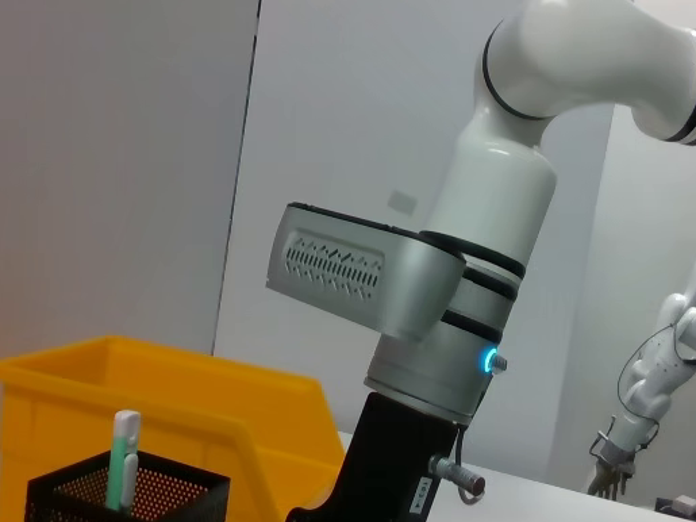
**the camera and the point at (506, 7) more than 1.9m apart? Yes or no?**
No

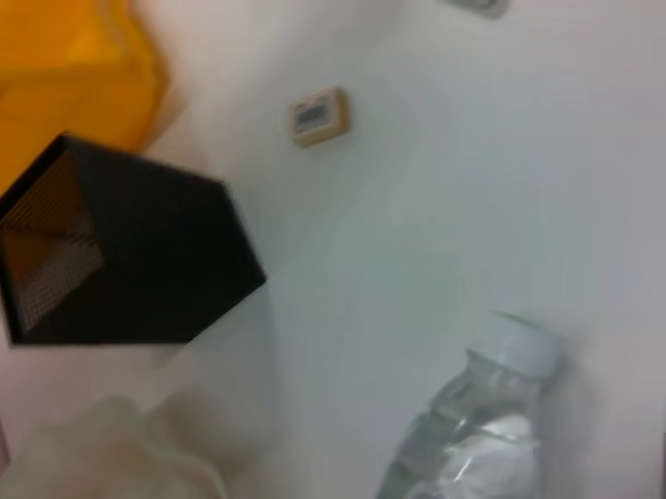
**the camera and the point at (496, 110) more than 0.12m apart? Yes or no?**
Yes

